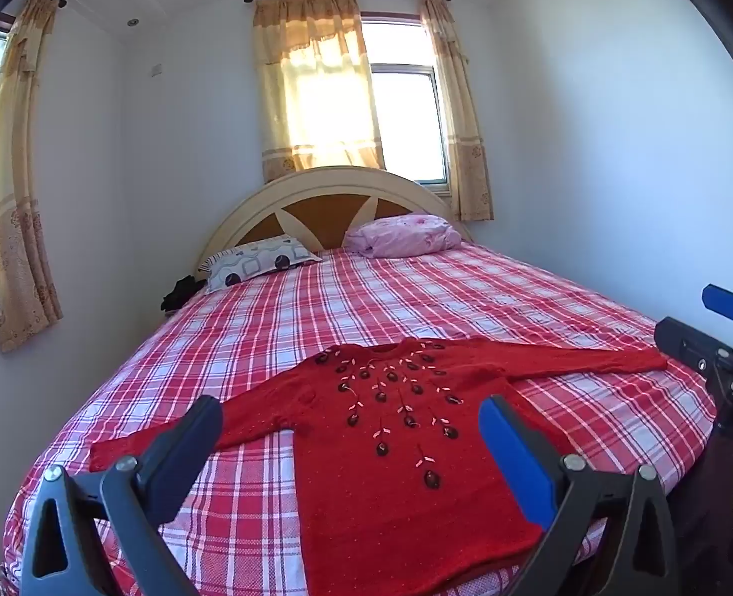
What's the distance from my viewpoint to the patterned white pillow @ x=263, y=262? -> 1.41 metres.
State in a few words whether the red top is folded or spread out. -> Spread out flat
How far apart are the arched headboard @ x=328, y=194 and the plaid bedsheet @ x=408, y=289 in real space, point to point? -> 1.03 metres.
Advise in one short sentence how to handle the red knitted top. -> Grip the plain knit fabric gently and avoid snagging the decorations on the front.
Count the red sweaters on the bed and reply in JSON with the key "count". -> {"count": 1}
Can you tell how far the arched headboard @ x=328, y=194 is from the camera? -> 1.75 metres.
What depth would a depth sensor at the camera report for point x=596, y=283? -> 1.42 metres.
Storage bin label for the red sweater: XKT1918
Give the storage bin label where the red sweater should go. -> XKT1918
